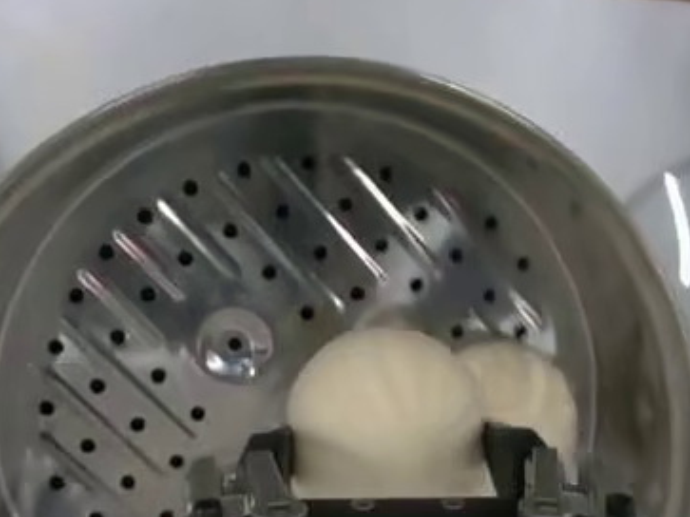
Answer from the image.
- What's the range from the camera to pixel (557,331)? Round it.
- around 30 centimetres
- Now find how far pixel (559,407) is from pixel (478,38). Round it.
- around 27 centimetres
- What's the range from the camera to pixel (597,426)? Round it.
- around 29 centimetres
- What's the camera depth reading for pixel (559,407)? Round it.
- around 27 centimetres
- Check which of pixel (478,38) and pixel (238,447) is farther from the camera.
- pixel (478,38)
- Of pixel (215,97) and pixel (126,156), which is a longer way from the camera?
- pixel (126,156)
- How far off is pixel (238,447) from pixel (557,331)? Round it.
- around 16 centimetres
